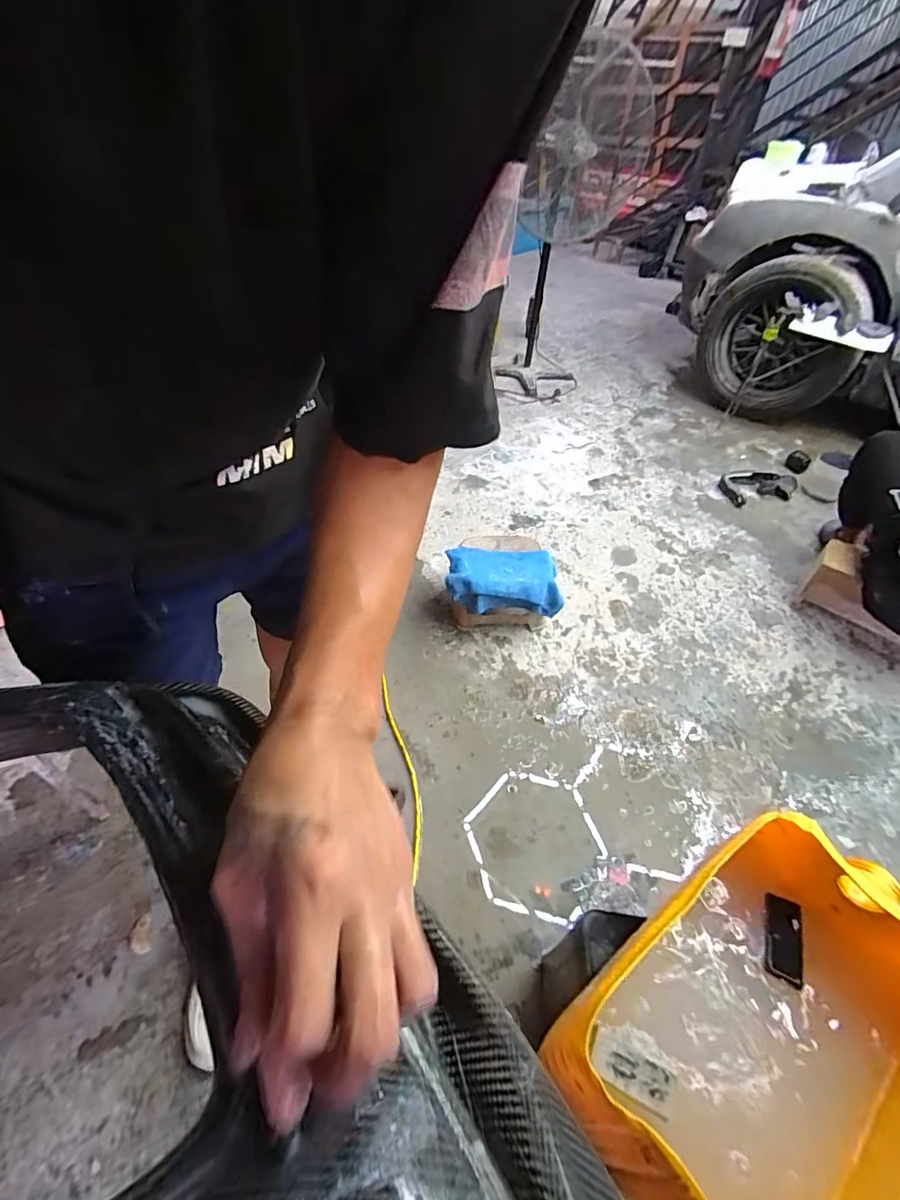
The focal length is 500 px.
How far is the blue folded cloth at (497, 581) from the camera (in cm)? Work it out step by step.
Endpoints: (444, 581), (558, 584)
Actual size ≈ 31.7 cm
Size in the image = √((558 − 444)² + (584 − 581)²) = 114 px
Distance = focal length × actual size ÷ size in the image = 500 × 31.7 ÷ 114 = 139.0 cm
